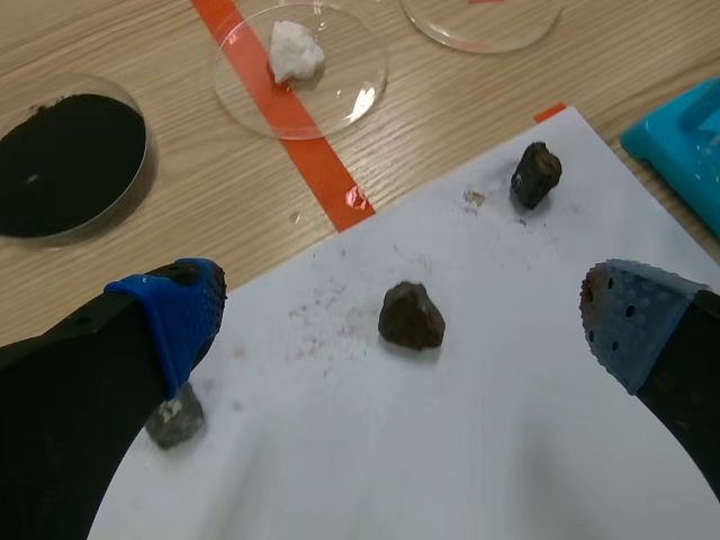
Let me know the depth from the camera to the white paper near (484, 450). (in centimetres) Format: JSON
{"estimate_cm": 17.0}
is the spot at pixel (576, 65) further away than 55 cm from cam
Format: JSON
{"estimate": false}
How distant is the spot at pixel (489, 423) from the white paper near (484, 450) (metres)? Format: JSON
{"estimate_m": 0.010}
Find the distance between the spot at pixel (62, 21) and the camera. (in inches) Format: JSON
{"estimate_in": 9.5}
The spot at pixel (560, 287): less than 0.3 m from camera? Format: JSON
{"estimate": true}
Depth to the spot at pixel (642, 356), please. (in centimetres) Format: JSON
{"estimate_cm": 8.9}
